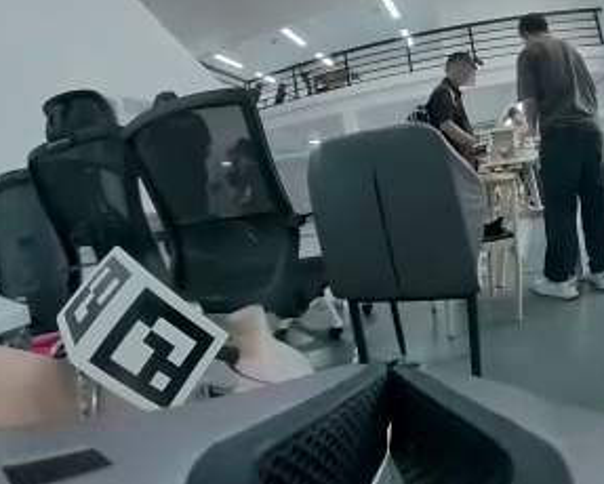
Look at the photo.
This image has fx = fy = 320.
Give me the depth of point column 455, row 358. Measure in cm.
The depth is 113.1 centimeters.
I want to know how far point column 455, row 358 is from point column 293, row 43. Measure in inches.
The distance is about 257.0 inches.
